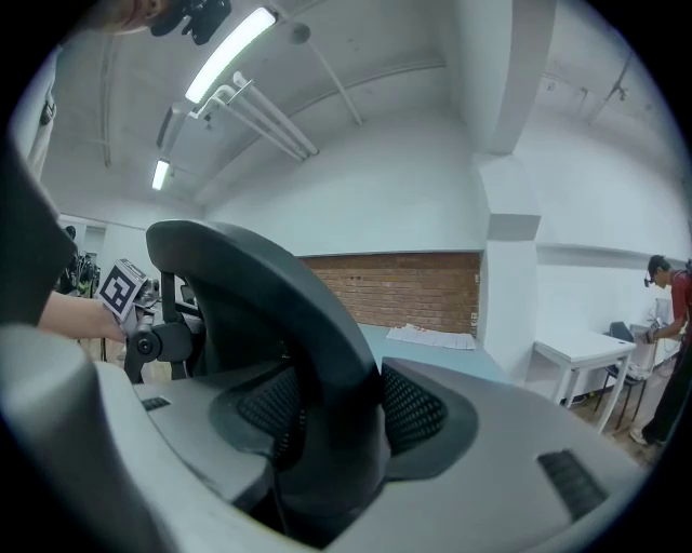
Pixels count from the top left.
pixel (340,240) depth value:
5.1 feet
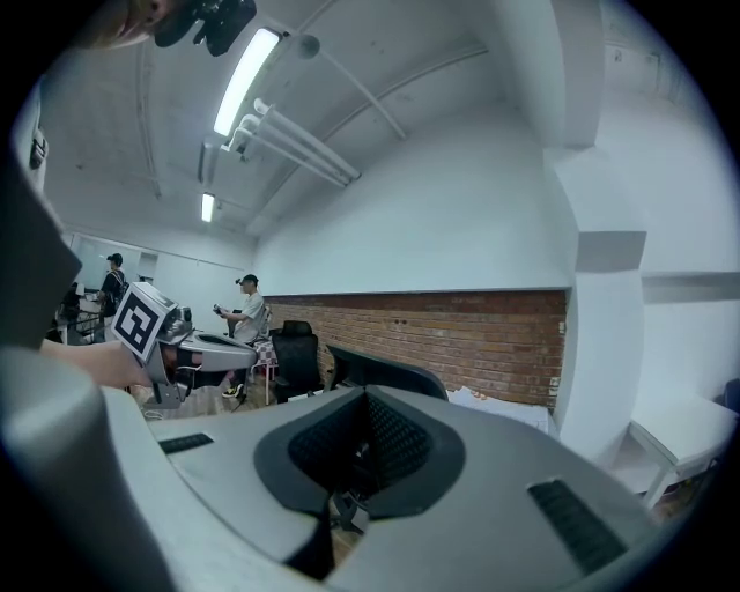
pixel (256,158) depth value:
5.8 feet
